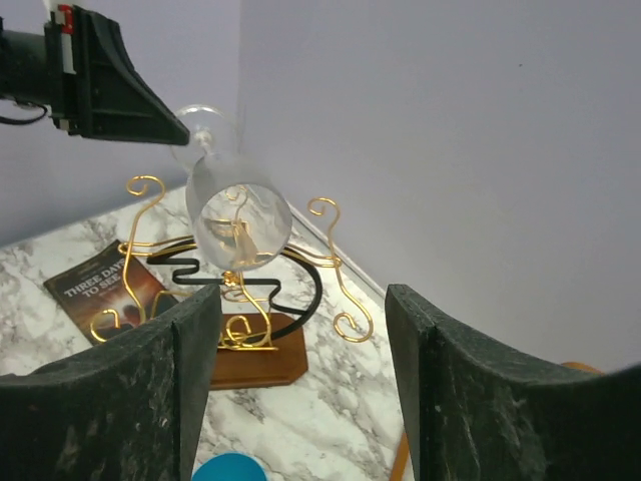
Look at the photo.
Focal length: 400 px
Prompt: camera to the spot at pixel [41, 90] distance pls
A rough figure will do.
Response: That's 31 centimetres.

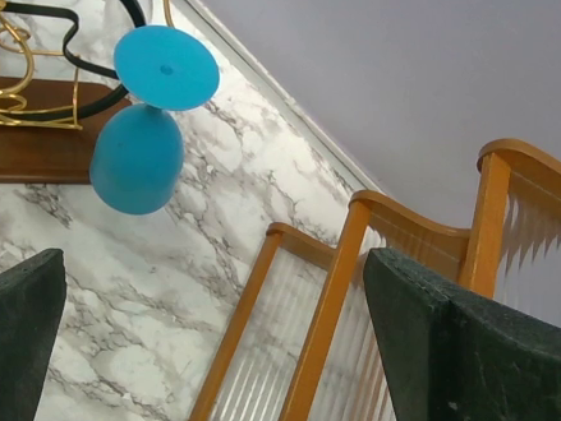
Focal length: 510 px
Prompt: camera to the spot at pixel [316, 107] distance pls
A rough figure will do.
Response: That's 72 centimetres.

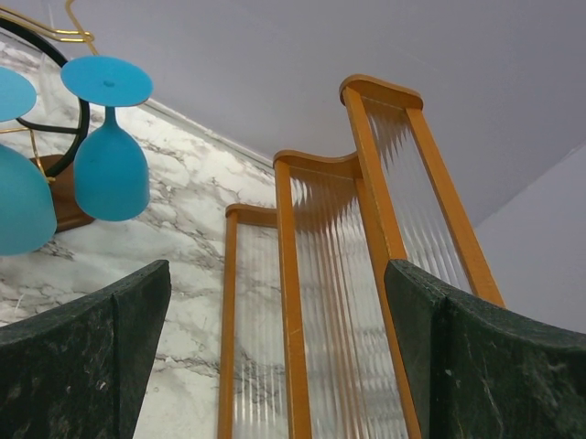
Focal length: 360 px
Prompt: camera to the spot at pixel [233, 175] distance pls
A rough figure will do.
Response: That's 68 centimetres.

